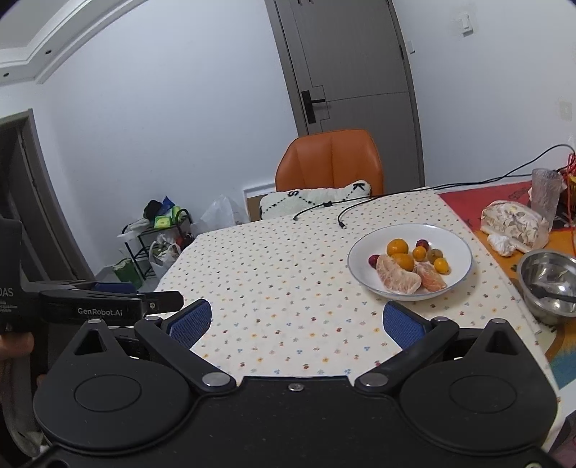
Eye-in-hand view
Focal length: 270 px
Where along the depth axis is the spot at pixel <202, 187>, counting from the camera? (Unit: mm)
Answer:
2006 millimetres.
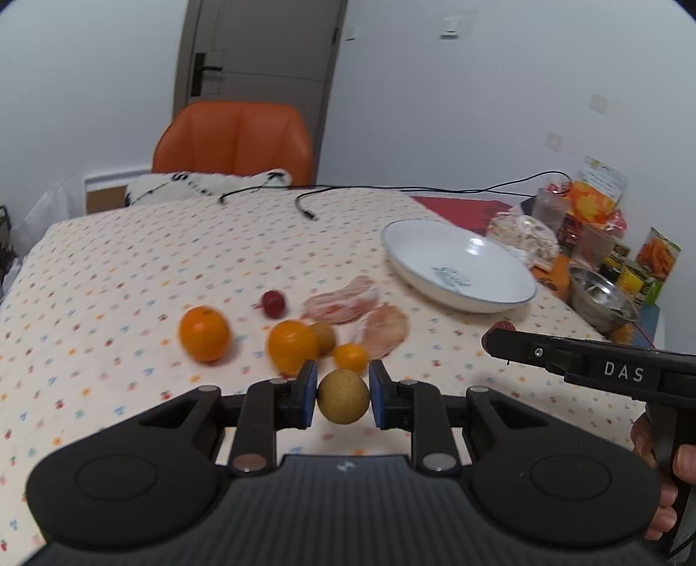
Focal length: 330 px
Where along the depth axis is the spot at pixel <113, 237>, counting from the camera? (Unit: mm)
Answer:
355 millimetres.
